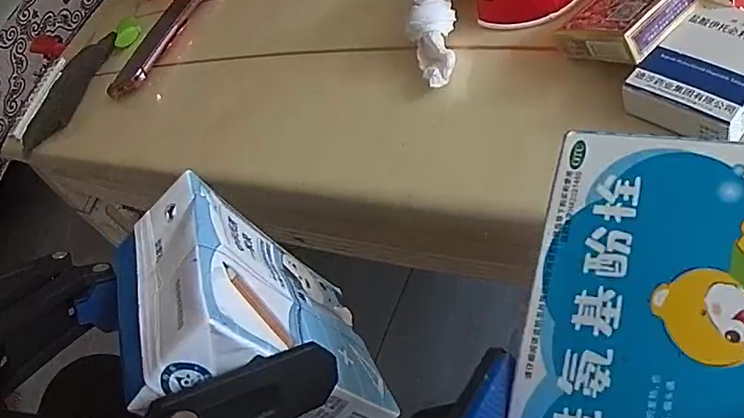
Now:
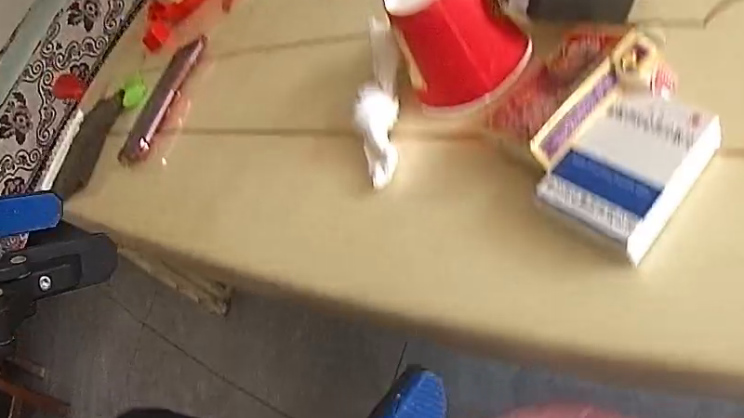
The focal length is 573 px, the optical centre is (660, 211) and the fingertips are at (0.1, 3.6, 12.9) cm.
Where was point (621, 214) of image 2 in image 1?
[718, 101]
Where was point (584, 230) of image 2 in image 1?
[684, 114]
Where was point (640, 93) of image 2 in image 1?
[720, 7]
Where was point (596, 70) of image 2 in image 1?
out of view
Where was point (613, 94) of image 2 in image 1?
[695, 5]
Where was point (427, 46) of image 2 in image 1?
out of view
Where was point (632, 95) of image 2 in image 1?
[713, 8]
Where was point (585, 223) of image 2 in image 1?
[684, 107]
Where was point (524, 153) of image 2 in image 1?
[613, 48]
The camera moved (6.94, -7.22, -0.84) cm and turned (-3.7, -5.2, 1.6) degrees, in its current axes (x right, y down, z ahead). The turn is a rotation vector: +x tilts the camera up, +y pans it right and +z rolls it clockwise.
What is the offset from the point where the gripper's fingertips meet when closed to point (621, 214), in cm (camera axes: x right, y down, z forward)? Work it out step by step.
In image 1: (718, 101)
Lens distortion: small
Without the rotation = (718, 101) rotated by (3.7, 5.2, -1.6) degrees = (769, 58)
Parallax in y = 58 − 214 = -156 px
Pixels from centre = 58 − 211 = -153 px
Depth = (focal length × move down − pixels from centre × move ahead) / parallax = (573 × (-7.22) − (-153) × (-0.84)) / (-156) = (-4137.06 − 128.52) / (-156) = -4265.58 / (-156) = 27.3 cm
Right of the camera = (x − centre x) × depth / focal length = (621 − 660) × 27.3 / 573 = -1.9 cm
Down from the camera = (y − centre y) × depth / focal length = (214 − 211) × 27.3 / 573 = 0.1 cm
From the fingertips = (right, down, depth) − fingertips = (-1.9, 0.1, 27.3) − (0.1, 3.6, 12.9) = (-2.0, -3.5, 14.4) cm
Would the fingertips close on that exact spot? no
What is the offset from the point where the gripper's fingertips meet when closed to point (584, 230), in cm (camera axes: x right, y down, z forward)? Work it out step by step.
In image 1: (684, 114)
Lens distortion: small
Without the rotation = (684, 114) rotated by (3.7, 5.2, -1.6) degrees = (734, 73)
Parallax in y = 73 − 230 = -157 px
Pixels from centre = 73 − 211 = -138 px
Depth = (focal length × move down − pixels from centre × move ahead) / parallax = (573 × (-7.22) − (-138) × (-0.84)) / (-157) = (-4137.06 − 115.92) / (-157) = -4252.98 / (-157) = 27.1 cm
Right of the camera = (x − centre x) × depth / focal length = (584 − 660) × 27.1 / 573 = -3.6 cm
Down from the camera = (y − centre y) × depth / focal length = (230 − 211) × 27.1 / 573 = 0.9 cm
From the fingertips = (right, down, depth) − fingertips = (-3.6, 0.9, 27.1) − (0.1, 3.6, 12.9) = (-3.7, -2.7, 14.2) cm
Would the fingertips close on that exact spot? no
